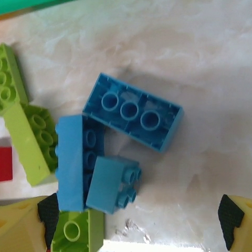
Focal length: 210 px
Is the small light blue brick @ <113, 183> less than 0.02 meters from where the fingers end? No
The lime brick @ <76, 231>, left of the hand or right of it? left
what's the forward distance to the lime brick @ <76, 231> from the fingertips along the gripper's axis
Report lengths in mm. 30
